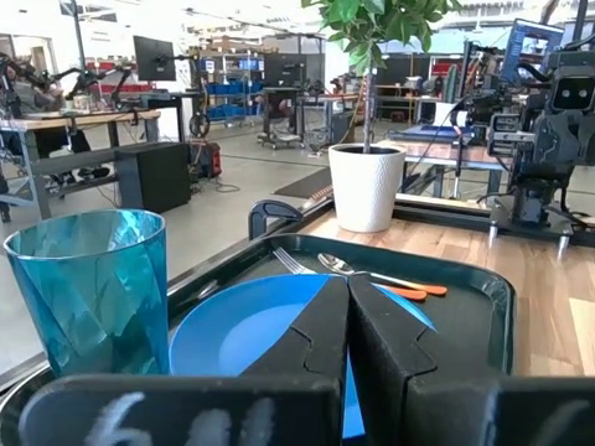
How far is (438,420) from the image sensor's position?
0.162ft

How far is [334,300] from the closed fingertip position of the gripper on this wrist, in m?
0.022

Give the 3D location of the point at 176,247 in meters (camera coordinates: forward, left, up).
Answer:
(2.976, 0.884, -0.178)

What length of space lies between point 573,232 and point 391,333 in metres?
0.701

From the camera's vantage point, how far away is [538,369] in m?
0.360

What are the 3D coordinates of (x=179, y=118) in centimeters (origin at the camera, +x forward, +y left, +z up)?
(455.4, 132.3, 117.3)

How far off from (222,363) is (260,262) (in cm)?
23.2

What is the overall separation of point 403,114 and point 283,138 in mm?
1824

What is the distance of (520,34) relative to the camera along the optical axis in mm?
2372

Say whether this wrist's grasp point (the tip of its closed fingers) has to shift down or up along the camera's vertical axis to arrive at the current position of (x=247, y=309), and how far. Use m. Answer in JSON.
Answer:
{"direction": "down", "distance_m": 0.076}

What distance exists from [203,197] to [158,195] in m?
0.630

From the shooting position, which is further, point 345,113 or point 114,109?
point 345,113

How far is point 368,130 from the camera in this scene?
27.40 inches

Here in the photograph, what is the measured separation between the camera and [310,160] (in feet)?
17.953

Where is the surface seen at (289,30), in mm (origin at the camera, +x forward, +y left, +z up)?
(5801, 113, 2779)

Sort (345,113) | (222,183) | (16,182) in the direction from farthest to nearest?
(345,113), (222,183), (16,182)

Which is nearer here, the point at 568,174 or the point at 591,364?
the point at 591,364

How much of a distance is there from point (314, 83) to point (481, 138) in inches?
180.96

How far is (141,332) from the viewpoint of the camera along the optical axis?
10.47 inches

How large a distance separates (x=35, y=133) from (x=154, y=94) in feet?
4.215

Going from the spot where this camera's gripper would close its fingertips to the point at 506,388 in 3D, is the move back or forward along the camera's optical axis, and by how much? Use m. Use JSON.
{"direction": "back", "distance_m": 0.073}

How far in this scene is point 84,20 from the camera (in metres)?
5.041

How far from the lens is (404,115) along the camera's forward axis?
5335 millimetres

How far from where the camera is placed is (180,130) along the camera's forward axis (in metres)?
4.555

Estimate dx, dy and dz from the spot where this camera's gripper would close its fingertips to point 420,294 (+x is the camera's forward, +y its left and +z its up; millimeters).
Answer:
(381, -138, -68)

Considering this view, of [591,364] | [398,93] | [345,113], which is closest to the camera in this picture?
[591,364]

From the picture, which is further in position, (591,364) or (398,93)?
(398,93)
